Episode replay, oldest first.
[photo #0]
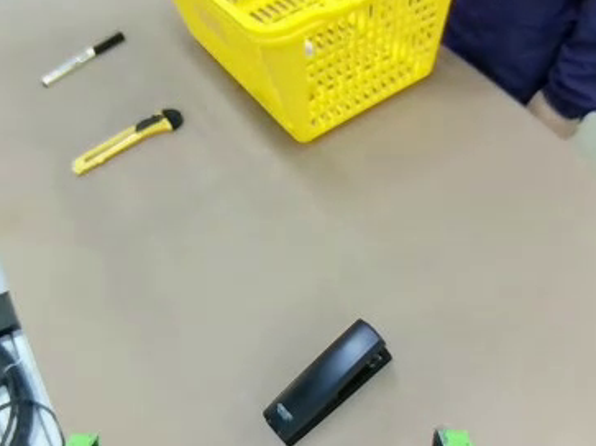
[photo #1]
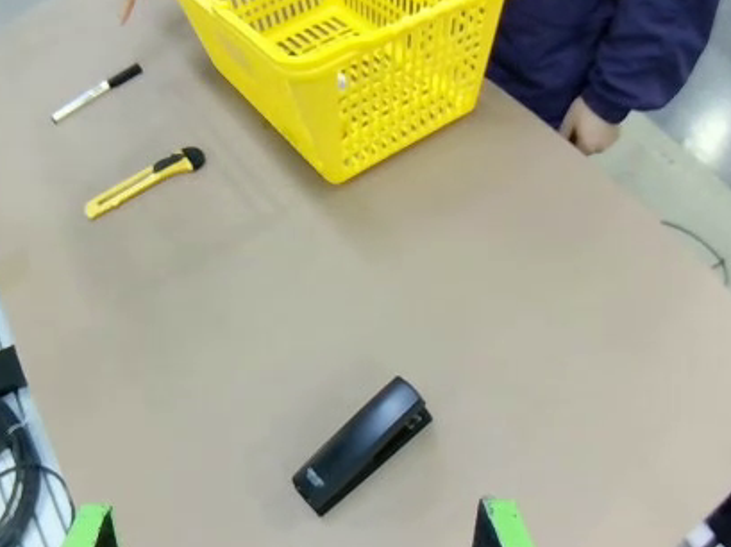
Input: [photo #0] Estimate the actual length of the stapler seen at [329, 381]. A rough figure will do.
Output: Estimated 4 inches.
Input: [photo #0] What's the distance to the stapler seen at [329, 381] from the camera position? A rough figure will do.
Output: That's 18 inches.
